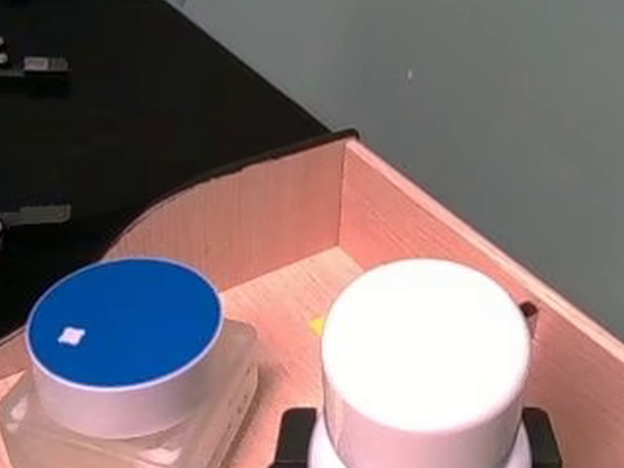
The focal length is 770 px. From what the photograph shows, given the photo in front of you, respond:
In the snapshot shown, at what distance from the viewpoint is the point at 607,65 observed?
35.7cm

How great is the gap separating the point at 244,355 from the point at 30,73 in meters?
0.174

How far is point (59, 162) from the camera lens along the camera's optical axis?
53.6 cm

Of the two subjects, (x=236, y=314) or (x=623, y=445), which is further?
(x=236, y=314)

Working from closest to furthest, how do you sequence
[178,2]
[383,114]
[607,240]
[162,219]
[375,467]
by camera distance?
1. [375,467]
2. [162,219]
3. [607,240]
4. [383,114]
5. [178,2]

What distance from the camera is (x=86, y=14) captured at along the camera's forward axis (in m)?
0.736

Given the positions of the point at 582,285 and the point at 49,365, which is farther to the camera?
the point at 582,285

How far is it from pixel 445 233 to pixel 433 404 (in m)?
0.158

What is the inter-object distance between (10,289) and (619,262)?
32.8 cm

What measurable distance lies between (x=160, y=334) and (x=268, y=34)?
17.92 inches

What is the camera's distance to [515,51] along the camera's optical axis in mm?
404

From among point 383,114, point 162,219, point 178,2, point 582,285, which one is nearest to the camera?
point 162,219

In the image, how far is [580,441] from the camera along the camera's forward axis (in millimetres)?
244

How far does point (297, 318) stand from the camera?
0.304 m

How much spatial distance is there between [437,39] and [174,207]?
241 mm

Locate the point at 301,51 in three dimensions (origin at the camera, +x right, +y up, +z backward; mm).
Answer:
(-8, 142, -596)

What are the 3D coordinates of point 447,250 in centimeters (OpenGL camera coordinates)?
(4.9, -0.6, -27.2)

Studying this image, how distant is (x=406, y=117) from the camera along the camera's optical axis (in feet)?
1.672

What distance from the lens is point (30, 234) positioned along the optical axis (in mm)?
305

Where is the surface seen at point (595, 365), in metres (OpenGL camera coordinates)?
(0.086, -0.040, -0.227)

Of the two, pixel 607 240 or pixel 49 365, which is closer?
pixel 49 365

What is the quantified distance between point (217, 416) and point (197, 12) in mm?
570

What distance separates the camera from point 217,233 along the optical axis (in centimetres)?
29.7
